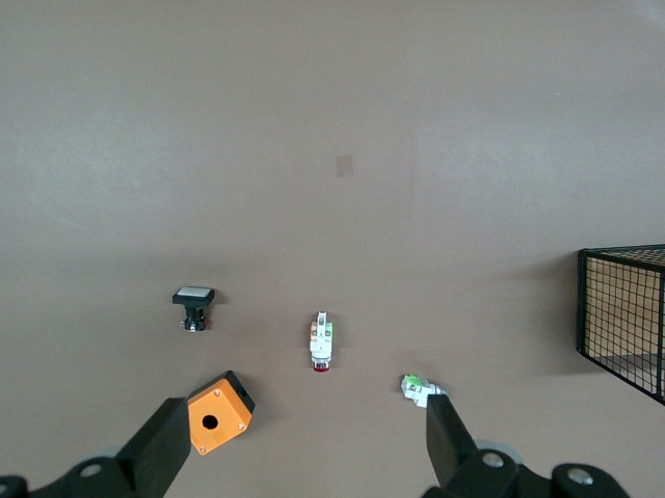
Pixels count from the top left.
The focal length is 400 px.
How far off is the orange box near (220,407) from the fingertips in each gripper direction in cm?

left: 14.4; down: 17.5; forward: 35.6

